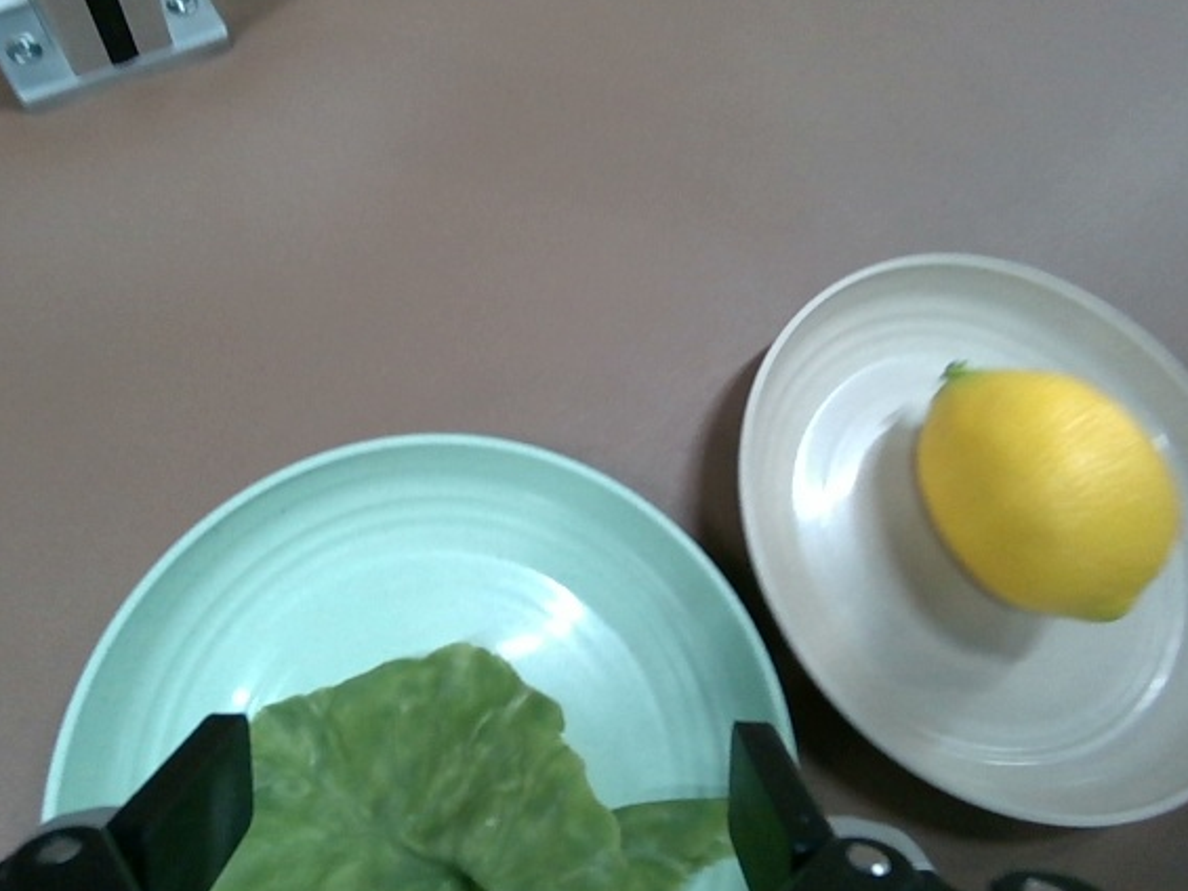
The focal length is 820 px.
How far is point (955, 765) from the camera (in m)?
0.256
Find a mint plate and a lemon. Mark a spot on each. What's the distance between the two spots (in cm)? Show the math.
Mint plate: pixel (390, 549), depth: about 27.0 cm
Lemon: pixel (1046, 488), depth: about 24.4 cm
Gap in the image plane: about 20.4 cm
Depth gap = 27.0 - 24.4 = 2.6 cm
Total distance = sqrt(gap in the image plane^2 + depth gap^2) = sqrt(20.4^2 + 2.6^2) = 20.6 cm
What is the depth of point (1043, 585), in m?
0.249
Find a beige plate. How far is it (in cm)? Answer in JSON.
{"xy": [852, 570], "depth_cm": 29.4}
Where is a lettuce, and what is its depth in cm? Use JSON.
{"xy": [432, 801], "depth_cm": 23.3}
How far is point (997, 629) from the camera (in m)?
0.293
